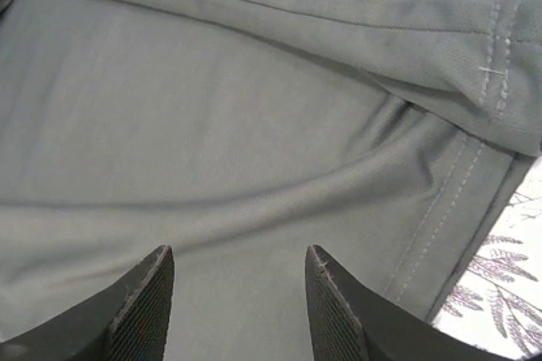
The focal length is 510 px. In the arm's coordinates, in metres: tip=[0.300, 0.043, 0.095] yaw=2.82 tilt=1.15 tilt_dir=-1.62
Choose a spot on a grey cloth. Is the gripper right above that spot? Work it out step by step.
Grey cloth: pixel (237, 69)
Going straight down, the gripper lands at: (342, 270)
Gap right in the picture: about -0.052 m
Gap up in the picture: about 0.104 m
Picture right, in the arm's axes = (cos(yaw), sin(yaw)) = (cos(2.82), sin(2.82)) = (-0.949, 0.316)
Picture up, in the arm's axes = (-sin(yaw), cos(yaw)) = (-0.316, -0.949)
Move = gap right * picture right + gap up * picture up = -0.052 * (-0.949, 0.316) + 0.104 * (-0.316, -0.949) = (0.016, -0.115) m
Target = tip + move = (0.300, 0.043) + (0.016, -0.115) = (0.316, -0.072) m
Length of the move = sqrt(0.016^2 + (-0.115)^2) = 0.116 m
Lined up (within 0.02 m)? 0.116 >= 0.02, so no
